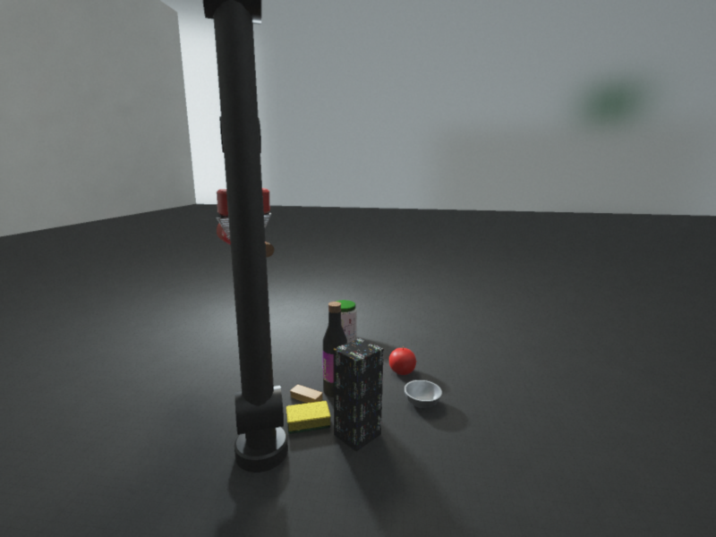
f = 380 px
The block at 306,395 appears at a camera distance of 35 inches.
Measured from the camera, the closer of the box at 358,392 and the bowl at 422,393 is the box.
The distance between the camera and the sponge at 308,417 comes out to 32 inches.
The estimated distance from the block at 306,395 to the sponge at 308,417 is 4 inches.
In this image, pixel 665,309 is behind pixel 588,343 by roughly 12 inches.
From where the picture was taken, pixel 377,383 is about 30 inches away.
